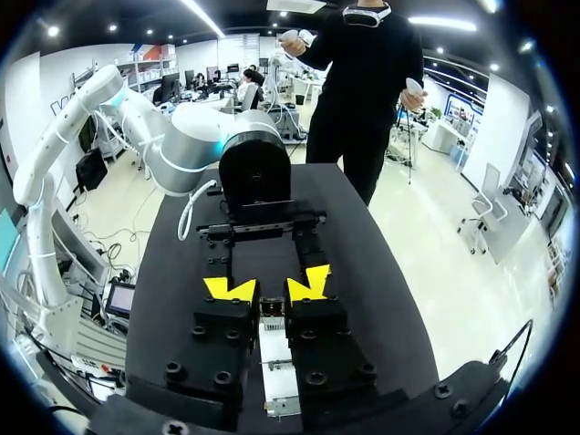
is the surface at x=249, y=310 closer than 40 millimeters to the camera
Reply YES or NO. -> NO
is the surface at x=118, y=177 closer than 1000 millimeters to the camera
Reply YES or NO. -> NO
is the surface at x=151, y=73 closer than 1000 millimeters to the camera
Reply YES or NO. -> NO
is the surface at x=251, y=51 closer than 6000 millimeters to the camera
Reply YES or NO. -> YES
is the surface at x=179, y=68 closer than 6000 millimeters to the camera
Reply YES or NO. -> YES
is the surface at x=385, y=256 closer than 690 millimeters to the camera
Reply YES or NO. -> YES
